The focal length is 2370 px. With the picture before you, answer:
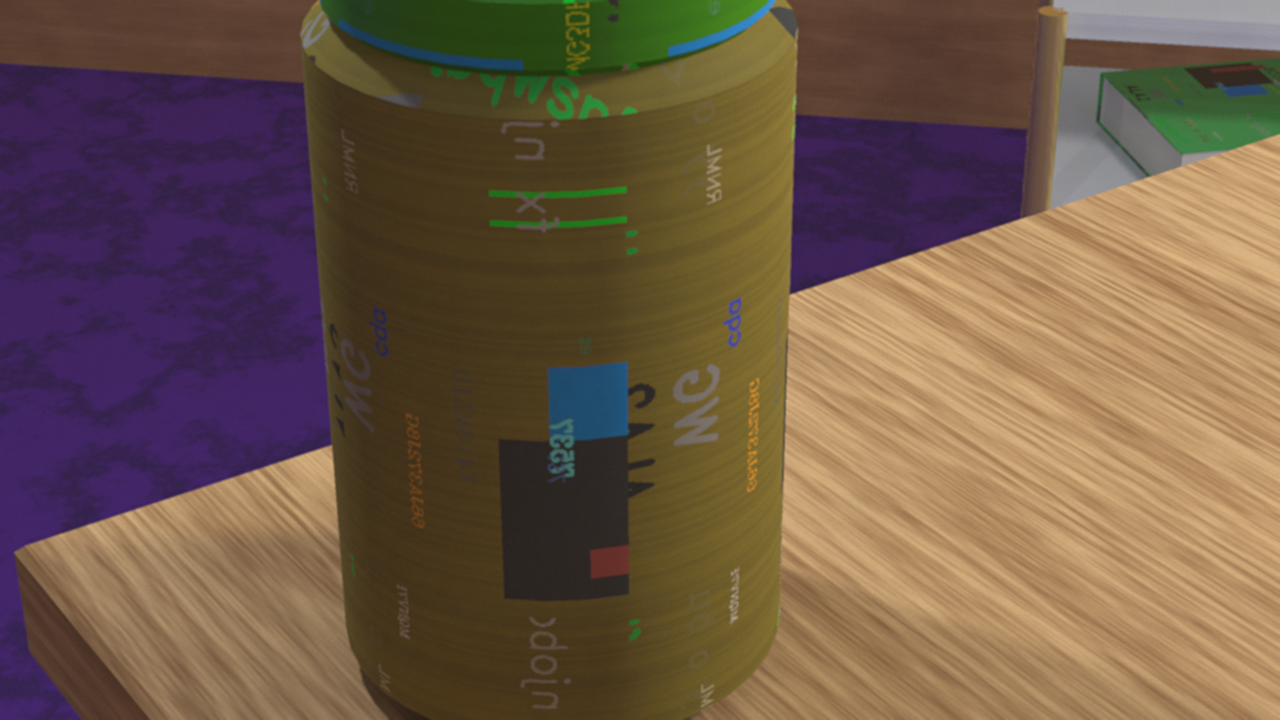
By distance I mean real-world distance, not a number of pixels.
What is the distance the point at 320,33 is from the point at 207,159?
2.532m

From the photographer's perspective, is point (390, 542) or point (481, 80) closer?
point (481, 80)

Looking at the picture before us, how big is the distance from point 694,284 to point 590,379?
0.024 m

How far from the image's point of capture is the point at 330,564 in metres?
0.495

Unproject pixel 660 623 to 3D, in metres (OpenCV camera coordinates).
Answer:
(0.004, 0.047, 0.425)

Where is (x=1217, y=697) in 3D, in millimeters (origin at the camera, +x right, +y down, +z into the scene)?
(111, 65, 454)

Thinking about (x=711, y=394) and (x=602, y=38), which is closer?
(x=602, y=38)

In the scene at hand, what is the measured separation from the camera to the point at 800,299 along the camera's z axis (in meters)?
0.599

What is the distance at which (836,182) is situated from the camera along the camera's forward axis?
281.4 centimetres

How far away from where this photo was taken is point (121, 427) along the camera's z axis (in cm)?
231.6

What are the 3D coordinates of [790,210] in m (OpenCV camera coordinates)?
(0.027, -0.027, 0.420)

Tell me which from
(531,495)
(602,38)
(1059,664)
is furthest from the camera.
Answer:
(1059,664)

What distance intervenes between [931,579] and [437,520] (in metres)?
0.122

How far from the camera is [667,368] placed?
40.0 cm

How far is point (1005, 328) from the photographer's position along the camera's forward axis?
58.5cm

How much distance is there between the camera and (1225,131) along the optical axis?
148.2 centimetres

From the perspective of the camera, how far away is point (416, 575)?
42.4cm

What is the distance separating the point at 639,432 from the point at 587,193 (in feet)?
0.153

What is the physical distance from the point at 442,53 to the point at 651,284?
0.052 m

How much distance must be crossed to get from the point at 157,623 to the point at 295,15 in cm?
264.3

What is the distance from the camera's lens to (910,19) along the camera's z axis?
2.909 metres

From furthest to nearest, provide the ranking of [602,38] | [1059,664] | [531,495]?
[1059,664] > [531,495] > [602,38]
